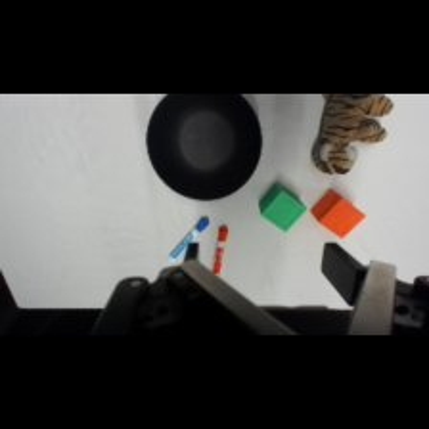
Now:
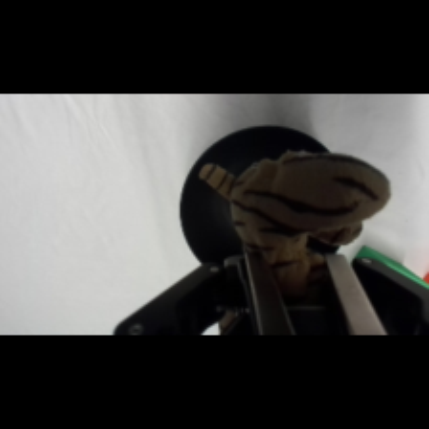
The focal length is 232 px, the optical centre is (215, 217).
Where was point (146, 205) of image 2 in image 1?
[122, 133]
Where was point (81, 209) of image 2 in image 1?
[66, 129]
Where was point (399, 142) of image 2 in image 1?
[306, 111]
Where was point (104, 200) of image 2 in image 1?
[87, 123]
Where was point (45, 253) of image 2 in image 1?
[32, 163]
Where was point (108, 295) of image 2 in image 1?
[86, 203]
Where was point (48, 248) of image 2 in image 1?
[36, 158]
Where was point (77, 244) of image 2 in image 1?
[61, 158]
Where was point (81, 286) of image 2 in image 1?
[63, 194]
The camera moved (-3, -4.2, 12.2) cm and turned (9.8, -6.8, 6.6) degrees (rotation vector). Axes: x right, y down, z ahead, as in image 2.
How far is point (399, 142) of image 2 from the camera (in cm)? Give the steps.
In image 1: (306, 111)
Lens distortion: small
Without the rotation = (306, 111) rotated by (-9.8, 6.8, -6.6) degrees = (322, 141)
Disparity in x = 322 − 399 = -77 px
Pixels from centre = 322 − 215 = 107 px
Depth = (focal length × move right − pixels from centre × move ahead) / disparity = (232 × (-3) − 107 × 12.2) / (-77) = (-696 − 1305.4) / (-77) = -2001.4 / (-77) = 26.0 cm
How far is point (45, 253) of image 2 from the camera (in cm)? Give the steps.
In image 1: (32, 163)
Lens distortion: small
Without the rotation = (32, 163) rotated by (-9.8, 6.8, -6.6) degrees = (73, 224)
Disparity in y = 224 − 253 = -29 px
Pixels from centre = 224 − 217 = 7 px
Depth = (focal length × move down − pixels from centre × move ahead) / disparity = (232 × (-4.2) − 7 × 12.2) / (-29) = (-974.4 − 85.4) / (-29) = -1059.8 / (-29) = 36.5 cm
